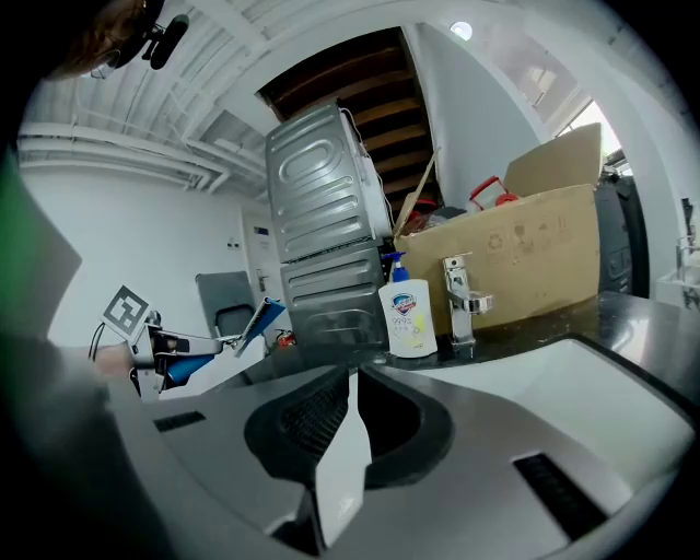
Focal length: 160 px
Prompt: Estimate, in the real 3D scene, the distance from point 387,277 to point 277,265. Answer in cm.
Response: approx. 253.4 centimetres

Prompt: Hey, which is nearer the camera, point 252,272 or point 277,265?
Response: point 252,272

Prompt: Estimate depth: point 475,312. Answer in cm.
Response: approx. 18.3 centimetres

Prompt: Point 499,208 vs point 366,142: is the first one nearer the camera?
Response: yes

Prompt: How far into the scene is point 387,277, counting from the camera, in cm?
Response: approx. 65.9 centimetres

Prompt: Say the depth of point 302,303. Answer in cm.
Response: approx. 78.2 centimetres

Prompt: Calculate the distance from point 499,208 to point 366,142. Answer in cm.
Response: approx. 175.7 centimetres

